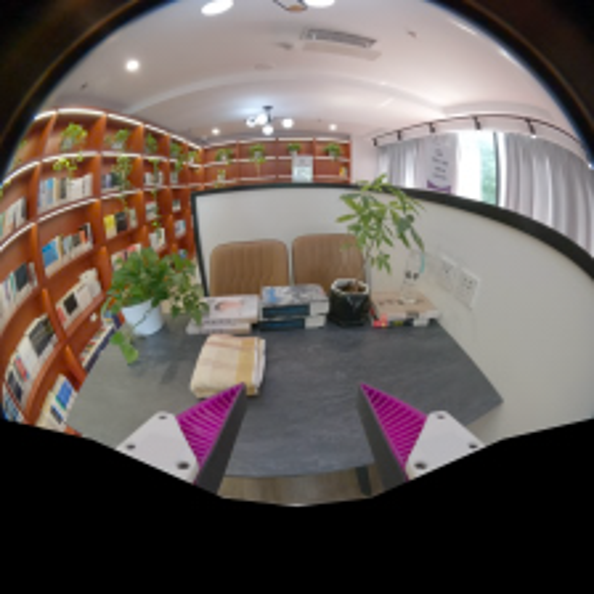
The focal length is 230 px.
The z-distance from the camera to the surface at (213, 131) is 131 in.
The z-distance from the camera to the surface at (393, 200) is 40 in.
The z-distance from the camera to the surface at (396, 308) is 29 in.
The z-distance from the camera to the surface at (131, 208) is 81 in.
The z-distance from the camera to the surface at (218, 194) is 60 in.
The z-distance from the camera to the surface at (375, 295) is 32 in.
